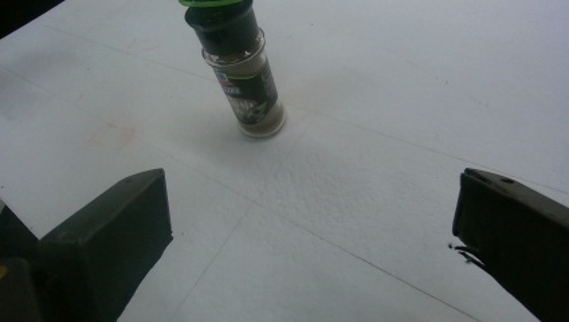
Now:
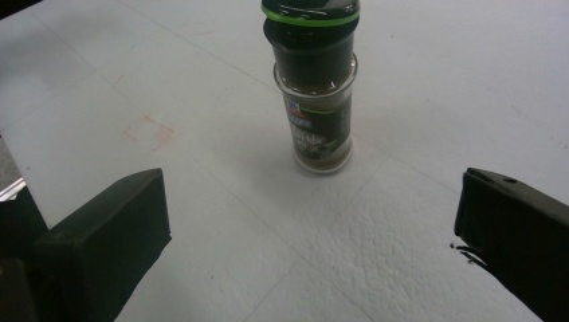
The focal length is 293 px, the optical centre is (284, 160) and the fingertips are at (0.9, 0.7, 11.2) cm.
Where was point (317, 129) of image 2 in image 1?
[246, 94]
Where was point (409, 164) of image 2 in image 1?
[333, 117]
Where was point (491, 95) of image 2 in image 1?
[391, 55]
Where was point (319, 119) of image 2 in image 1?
[245, 85]
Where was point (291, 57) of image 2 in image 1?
[208, 33]
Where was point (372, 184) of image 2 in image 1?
[305, 137]
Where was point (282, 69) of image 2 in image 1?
[206, 46]
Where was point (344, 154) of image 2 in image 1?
[278, 117]
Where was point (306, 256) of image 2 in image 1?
[258, 201]
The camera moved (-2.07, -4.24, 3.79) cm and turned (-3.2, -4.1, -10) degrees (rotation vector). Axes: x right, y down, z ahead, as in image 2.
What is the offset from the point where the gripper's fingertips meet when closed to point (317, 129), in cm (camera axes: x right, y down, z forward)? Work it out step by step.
Same point in image 1: (246, 94)
Lens distortion: small
Corrected for the turn = (246, 94) rotated by (3.2, 4.1, 10) degrees = (280, 73)
Shift in y = 73 - 129 = -56 px
Pixels from centre = 73 - 160 = -87 px
Depth = (focal length × move down - pixels from centre × move ahead) / shift = (293 × (-4.24) - (-87) × 3.79) / (-56) = (-1242.32 - (-329.73)) / (-56) = -912.59 / (-56) = 16.3 cm
Right of the camera = (x - centre x) × depth / focal length = (317 - 284) × 16.3 / 293 = 1.8 cm
Down from the camera = (y - centre y) × depth / focal length = (129 - 160) × 16.3 / 293 = -1.7 cm
From the fingertips = (right, down, depth) - fingertips = (1.8, -1.7, 16.3) - (0.9, 0.7, 11.2) = (0.9, -2.4, 5.1) cm
Is that point where the fingertips would close? no
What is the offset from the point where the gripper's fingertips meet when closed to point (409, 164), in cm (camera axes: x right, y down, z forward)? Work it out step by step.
Same point in image 1: (333, 117)
Lens distortion: small
Corrected for the turn = (333, 117) rotated by (3.2, 4.1, 10) degrees = (364, 111)
Shift in y = 111 - 164 = -53 px
Pixels from centre = 111 - 160 = -49 px
Depth = (focal length × move down - pixels from centre × move ahead) / shift = (293 × (-4.24) - (-49) × 3.79) / (-53) = (-1242.32 - (-185.71)) / (-53) = -1056.61 / (-53) = 19.9 cm
Right of the camera ≈ 8.6 cm
Down from the camera ≈ 0.3 cm
From the fingertips = (right, down, depth) - fingertips = (8.6, 0.3, 19.9) - (0.9, 0.7, 11.2) = (7.7, -0.4, 8.7) cm
Is that point where the fingertips would close? no
